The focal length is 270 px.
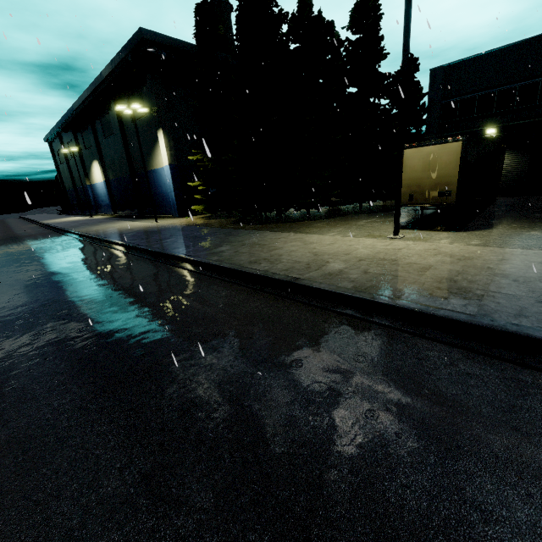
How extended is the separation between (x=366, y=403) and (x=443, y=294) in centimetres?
327

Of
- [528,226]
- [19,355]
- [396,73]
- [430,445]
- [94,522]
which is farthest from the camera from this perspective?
[396,73]

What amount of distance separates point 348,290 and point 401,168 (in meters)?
6.94

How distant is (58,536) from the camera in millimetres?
2271

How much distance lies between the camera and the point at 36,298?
8164mm

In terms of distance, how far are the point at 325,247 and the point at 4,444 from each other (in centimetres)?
892

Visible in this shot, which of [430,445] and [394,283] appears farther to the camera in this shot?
[394,283]

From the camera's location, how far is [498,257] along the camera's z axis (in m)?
7.21

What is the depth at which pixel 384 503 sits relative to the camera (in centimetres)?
229

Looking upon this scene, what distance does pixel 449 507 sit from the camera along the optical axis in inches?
87.4

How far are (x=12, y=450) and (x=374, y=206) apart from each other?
24.1 meters

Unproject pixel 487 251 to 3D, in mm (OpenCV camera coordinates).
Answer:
(6160, -542, 7715)

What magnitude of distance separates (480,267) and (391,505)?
6.32 m

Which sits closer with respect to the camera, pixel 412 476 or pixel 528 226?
pixel 412 476

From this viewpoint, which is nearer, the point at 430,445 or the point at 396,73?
the point at 430,445

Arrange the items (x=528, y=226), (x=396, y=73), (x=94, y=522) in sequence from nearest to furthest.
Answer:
1. (x=94, y=522)
2. (x=528, y=226)
3. (x=396, y=73)

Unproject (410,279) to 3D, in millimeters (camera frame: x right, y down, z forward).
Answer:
(3235, 187, 6293)

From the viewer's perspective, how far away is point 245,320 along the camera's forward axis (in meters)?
5.64

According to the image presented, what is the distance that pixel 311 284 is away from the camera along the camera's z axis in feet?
21.1

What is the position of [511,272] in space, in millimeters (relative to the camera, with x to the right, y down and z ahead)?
(5440, 29, 6141)

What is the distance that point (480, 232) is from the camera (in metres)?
10.7

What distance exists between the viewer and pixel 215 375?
13.3ft

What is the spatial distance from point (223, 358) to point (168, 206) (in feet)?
95.2
